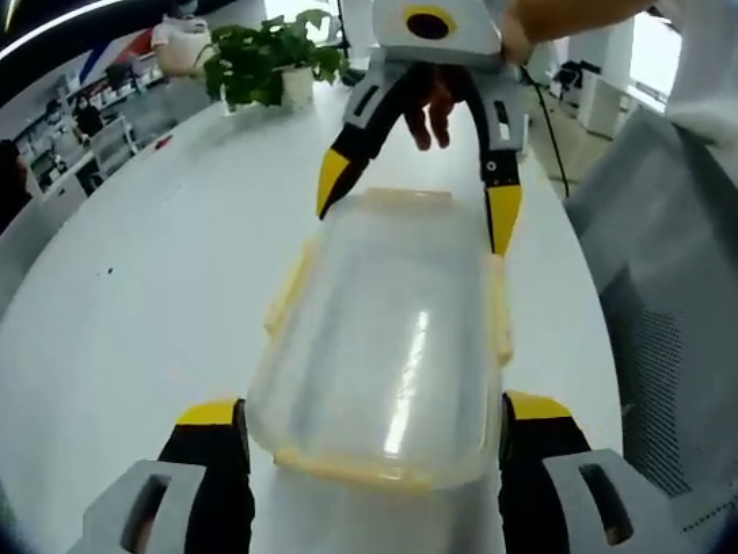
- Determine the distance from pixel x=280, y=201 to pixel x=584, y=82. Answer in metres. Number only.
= 3.840
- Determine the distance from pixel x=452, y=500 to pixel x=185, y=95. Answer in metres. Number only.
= 1.691
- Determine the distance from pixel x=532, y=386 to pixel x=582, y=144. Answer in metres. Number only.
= 3.207
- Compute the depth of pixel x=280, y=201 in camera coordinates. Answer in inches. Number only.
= 13.4
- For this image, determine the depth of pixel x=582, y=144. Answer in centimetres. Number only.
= 212.9
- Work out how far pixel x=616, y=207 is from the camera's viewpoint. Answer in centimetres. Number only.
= 22.4
